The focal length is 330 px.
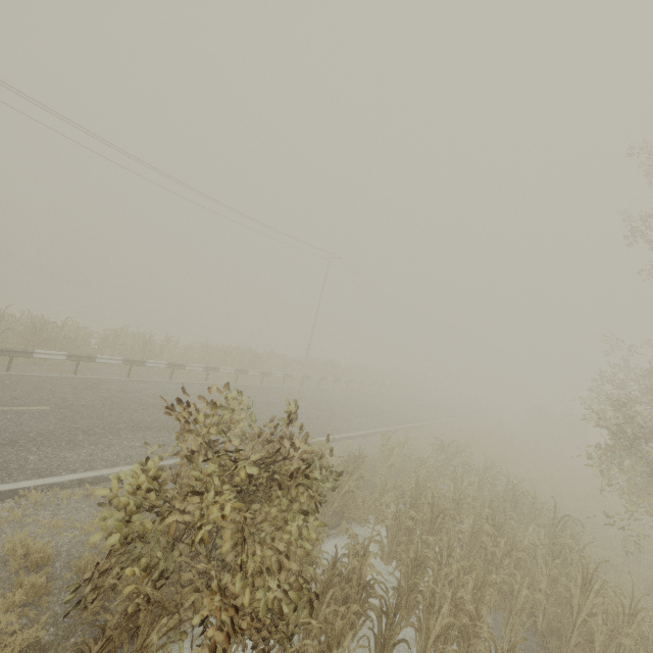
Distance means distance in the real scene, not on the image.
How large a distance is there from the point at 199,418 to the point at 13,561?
372 cm

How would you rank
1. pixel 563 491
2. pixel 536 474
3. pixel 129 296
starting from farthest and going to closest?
pixel 129 296, pixel 536 474, pixel 563 491

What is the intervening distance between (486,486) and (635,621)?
4.55 meters

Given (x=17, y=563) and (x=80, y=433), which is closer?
(x=17, y=563)

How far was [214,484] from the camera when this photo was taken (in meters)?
4.36

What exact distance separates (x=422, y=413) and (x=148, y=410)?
2110cm

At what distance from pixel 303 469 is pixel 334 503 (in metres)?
5.33

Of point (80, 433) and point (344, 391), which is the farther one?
point (344, 391)

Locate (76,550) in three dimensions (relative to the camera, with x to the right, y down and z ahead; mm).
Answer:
(-4220, 3773, 5500)

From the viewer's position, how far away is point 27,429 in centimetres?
812

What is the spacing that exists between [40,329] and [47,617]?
12.4m

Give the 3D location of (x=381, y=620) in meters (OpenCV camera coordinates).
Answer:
(0.85, 4.59, 5.09)

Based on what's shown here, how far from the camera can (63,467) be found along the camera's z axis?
23.7 feet

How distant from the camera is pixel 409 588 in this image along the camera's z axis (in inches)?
248

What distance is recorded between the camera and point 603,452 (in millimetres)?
9617

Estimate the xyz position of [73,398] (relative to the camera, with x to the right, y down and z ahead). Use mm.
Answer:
(-8188, 2332, 10586)

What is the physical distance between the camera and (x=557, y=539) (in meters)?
7.98

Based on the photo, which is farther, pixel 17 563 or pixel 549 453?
pixel 549 453

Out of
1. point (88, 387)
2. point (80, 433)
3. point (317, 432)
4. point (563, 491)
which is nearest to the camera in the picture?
point (80, 433)
